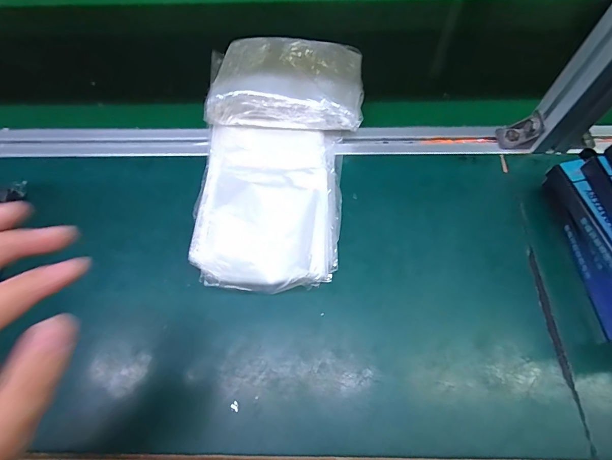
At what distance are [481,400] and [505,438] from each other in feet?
0.097

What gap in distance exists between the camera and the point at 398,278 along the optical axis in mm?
337

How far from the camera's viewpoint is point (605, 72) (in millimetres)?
301

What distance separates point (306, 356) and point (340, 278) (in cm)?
7.8

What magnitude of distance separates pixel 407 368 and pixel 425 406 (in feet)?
0.101

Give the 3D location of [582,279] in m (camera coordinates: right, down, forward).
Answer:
(0.262, 0.047, 0.331)

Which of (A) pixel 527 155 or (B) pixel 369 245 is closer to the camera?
(B) pixel 369 245

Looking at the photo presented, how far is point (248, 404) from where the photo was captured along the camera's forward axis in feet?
0.956

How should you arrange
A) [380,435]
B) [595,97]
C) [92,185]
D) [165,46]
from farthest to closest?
1. [165,46]
2. [92,185]
3. [595,97]
4. [380,435]

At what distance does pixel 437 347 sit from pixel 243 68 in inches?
14.18

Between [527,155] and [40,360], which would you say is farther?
[527,155]

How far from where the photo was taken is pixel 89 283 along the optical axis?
34.6cm

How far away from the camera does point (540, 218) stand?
0.361 meters

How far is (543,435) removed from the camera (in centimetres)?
27.5

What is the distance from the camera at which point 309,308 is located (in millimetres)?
326

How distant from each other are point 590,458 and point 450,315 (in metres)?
0.141

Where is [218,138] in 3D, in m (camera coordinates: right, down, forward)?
(-0.102, -0.107, 0.407)

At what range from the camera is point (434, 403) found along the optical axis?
0.941 ft

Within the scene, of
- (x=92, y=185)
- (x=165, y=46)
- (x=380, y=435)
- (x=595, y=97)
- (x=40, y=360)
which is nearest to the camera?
(x=40, y=360)

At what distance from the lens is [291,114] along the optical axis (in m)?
0.385

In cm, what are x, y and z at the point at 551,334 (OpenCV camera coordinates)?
(21.9, 9.3, 31.1)

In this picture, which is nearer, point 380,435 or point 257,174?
point 380,435

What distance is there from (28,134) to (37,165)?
2.37 inches
